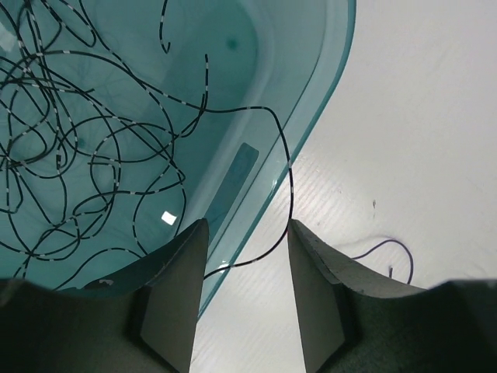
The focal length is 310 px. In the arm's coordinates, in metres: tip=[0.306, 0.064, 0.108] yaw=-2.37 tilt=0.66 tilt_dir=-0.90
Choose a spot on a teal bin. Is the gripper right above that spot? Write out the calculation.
Teal bin: pixel (109, 137)
Spot straight below the gripper: (241, 201)
Error right in the image ≈ -0.097 m
Error up in the image ≈ 0.039 m
Image right, in the arm's axes = (cos(yaw), sin(yaw)) = (cos(-2.37), sin(-2.37)) = (-0.717, -0.697)
Image up, in the arm's axes = (-sin(yaw), cos(yaw)) = (0.697, -0.717)
Move = error right × image right + error up × image up = -0.097 × (-0.717, -0.697) + 0.039 × (0.697, -0.717) = (0.097, 0.040) m
Goal = tip + move = (0.306, 0.064) + (0.097, 0.040) = (0.403, 0.104) m
Distance to move = √(0.097² + 0.040²) = 0.105 m
Lined up (within 0.02 m)? 0.105 ≥ 0.02, so no
